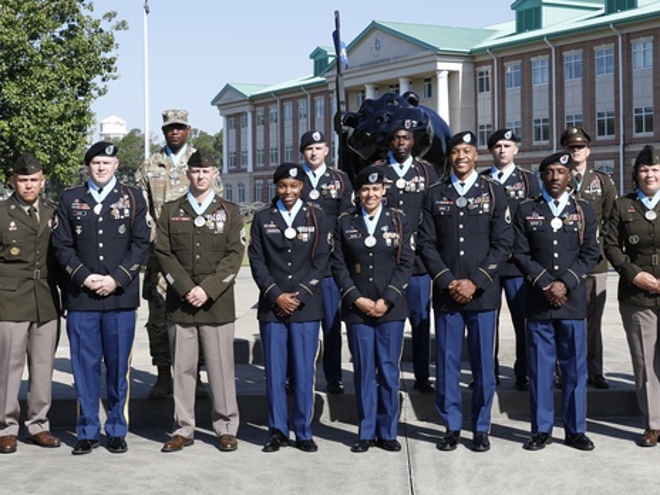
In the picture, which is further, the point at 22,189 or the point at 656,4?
the point at 656,4

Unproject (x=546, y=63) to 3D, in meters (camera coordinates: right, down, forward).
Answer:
(11.52, -9.78, 60.38)

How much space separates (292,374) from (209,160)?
147 centimetres

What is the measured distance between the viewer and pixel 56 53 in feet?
98.7

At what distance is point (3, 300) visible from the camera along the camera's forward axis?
24.7ft

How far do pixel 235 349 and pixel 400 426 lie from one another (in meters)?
3.02

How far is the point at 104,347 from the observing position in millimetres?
7610

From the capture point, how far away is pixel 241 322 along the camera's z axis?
47.3 ft

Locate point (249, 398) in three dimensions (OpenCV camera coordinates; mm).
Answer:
(-550, 1045, 8131)

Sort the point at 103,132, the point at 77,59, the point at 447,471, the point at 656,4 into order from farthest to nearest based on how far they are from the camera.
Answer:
1. the point at 656,4
2. the point at 77,59
3. the point at 103,132
4. the point at 447,471

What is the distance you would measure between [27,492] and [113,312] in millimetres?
1446

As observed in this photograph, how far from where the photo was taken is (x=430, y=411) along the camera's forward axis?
8216mm

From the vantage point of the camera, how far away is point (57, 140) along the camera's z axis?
27210 mm

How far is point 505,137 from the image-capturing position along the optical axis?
8.31 meters

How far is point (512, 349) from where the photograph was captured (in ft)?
37.8

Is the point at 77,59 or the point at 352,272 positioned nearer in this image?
the point at 352,272

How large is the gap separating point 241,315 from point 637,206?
29.7 feet

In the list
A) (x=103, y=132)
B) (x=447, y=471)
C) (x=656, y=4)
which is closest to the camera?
(x=447, y=471)

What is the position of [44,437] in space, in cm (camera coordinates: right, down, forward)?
(-182, 121, 765)

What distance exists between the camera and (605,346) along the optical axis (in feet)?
39.7

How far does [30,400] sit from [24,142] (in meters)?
18.7

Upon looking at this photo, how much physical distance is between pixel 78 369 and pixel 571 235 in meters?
3.23

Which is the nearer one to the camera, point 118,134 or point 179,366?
point 179,366
